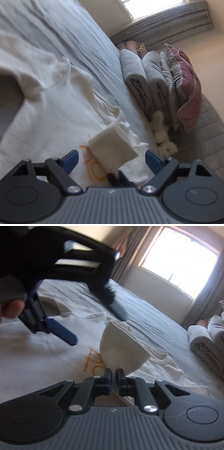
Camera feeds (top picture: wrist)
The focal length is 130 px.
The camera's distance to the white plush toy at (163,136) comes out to 75.5 cm.
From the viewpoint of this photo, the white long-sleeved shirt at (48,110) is 15.8 cm away.
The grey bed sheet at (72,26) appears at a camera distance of 40.6 cm.
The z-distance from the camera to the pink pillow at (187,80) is 64.2 cm.
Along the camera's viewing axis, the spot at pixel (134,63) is 86.0 cm out.
